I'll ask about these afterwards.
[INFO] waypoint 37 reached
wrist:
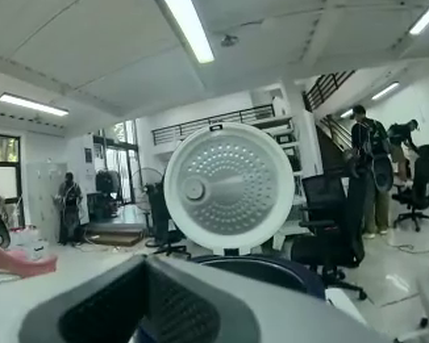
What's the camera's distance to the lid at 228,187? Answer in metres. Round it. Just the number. 0.4
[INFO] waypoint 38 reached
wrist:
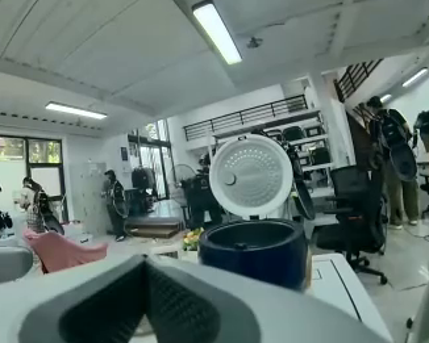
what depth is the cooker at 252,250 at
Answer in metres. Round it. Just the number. 0.4
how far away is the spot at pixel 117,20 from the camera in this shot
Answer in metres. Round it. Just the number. 1.6
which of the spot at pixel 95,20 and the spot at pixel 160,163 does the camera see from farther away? spot at pixel 160,163
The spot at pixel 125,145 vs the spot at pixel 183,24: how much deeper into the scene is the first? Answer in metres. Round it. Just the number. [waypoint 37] 3.4
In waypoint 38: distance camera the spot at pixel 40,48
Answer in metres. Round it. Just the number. 1.5
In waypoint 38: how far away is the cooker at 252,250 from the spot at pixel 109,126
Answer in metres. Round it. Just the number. 5.3
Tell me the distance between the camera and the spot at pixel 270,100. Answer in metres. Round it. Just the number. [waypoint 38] 4.9
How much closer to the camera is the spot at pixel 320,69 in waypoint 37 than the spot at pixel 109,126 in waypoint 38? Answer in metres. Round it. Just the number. 1.2
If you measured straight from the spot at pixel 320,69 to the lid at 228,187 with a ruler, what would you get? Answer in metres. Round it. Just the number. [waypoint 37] 4.2
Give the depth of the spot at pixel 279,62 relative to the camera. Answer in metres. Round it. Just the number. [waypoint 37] 3.5
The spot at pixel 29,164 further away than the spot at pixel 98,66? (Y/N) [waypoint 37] Y
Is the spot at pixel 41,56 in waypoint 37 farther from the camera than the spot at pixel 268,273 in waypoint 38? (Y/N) Y
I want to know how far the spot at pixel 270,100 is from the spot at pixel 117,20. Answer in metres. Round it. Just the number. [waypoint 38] 4.1
